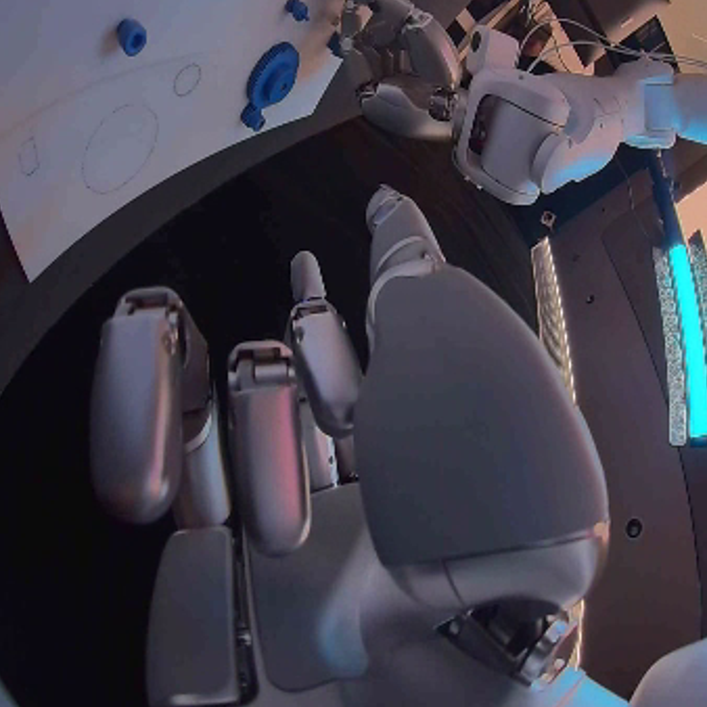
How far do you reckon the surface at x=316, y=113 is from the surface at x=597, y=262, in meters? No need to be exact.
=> About 2.33 m
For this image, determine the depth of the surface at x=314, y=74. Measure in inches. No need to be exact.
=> About 12 in
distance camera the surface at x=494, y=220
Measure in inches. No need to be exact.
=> About 78 in
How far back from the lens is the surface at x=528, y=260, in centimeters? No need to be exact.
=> About 239 cm
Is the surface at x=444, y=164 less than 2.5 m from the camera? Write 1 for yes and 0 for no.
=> 1
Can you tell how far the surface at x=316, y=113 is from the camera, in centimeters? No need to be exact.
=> About 42 cm
